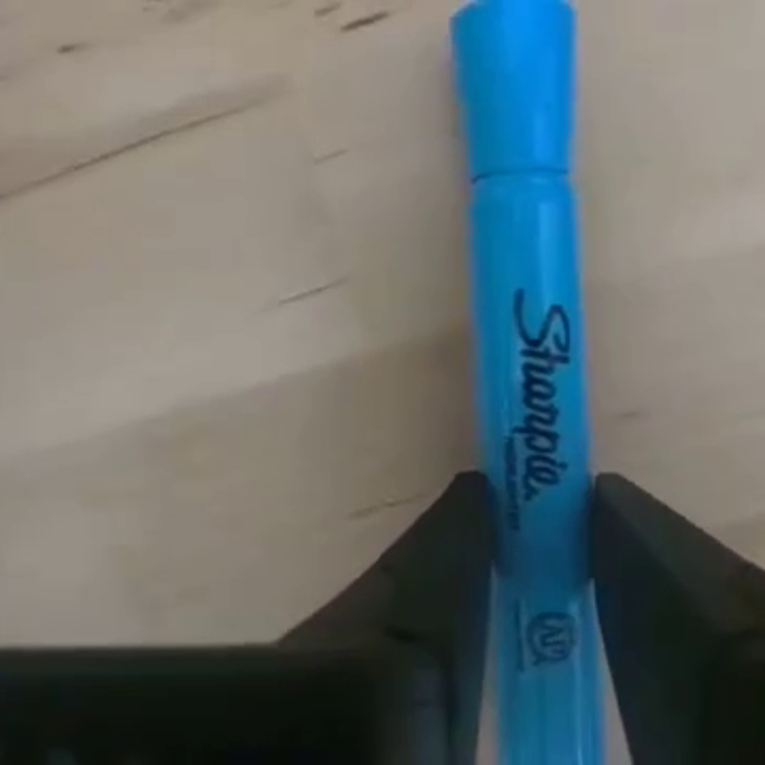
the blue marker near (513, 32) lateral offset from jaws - left 6 mm
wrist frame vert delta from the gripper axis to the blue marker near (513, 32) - up 68 mm
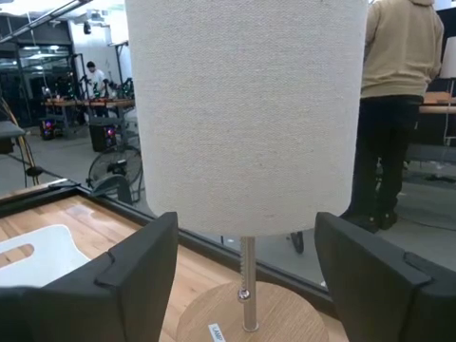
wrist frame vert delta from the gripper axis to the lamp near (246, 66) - up 51 mm
